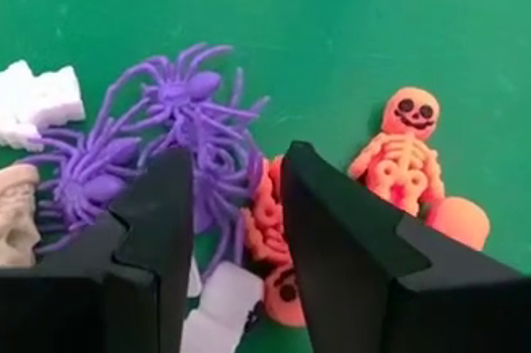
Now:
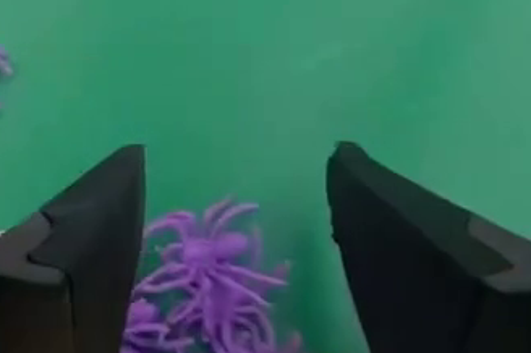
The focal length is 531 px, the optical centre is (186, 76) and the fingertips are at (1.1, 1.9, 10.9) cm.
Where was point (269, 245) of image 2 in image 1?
[240, 82]
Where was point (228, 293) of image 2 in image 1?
[203, 127]
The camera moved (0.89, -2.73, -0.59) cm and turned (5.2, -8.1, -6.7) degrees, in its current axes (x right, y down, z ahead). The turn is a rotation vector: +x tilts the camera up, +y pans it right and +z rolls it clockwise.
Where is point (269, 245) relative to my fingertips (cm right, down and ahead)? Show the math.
Match in image 1: (240, 82)
Lens distortion: small
With the camera's turn undone = (240, 82) rotated by (-5.2, 8.1, 6.7) degrees = (314, 142)
Shift in y = 142 − 245 = -103 px
Pixels from centre = 142 − 76 = 66 px
Depth = (focal length × move down − pixels from centre × move ahead) ÷ shift = (531 × (-2.73) − 66 × (-0.59)) ÷ (-103) = (-1449.63 − (-38.94)) ÷ (-103) = -1410.69 ÷ (-103) = 13.7 cm
Right of the camera = (x − centre x) × depth ÷ focal length = (269 − 186) × 13.7 ÷ 531 = 2.1 cm
Down from the camera = (y − centre y) × depth ÷ focal length = (245 − 76) × 13.7 ÷ 531 = 4.4 cm
From the fingertips = (right, down, depth) − fingertips = (2.1, 4.4, 13.7) − (1.1, 1.9, 10.9) = (1.0, 2.5, 2.8) cm
Is that point where the fingertips would close? no
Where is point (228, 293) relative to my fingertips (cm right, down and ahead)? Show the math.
Match in image 1: (203, 127)
Lens distortion: small
With the camera's turn undone = (203, 127) rotated by (-5.2, 8.1, 6.7) degrees = (270, 183)
Shift in y = 183 − 293 = -110 px
Pixels from centre = 183 − 76 = 107 px
Depth = (focal length × move down − pixels from centre × move ahead) ÷ shift = (531 × (-2.73) − 107 × (-0.59)) ÷ (-110) = (-1449.63 − (-63.13)) ÷ (-110) = -1386.5 ÷ (-110) = 12.6 cm
Right of the camera = (x − centre x) × depth ÷ focal length = (228 − 186) × 12.6 ÷ 531 = 1.0 cm
Down from the camera = (y − centre y) × depth ÷ focal length = (293 − 76) × 12.6 ÷ 531 = 5.1 cm
From the fingertips = (right, down, depth) − fingertips = (1.0, 5.1, 12.6) − (1.1, 1.9, 10.9) = (-0.1, 3.2, 1.7) cm
Is that point where the fingertips would close? no
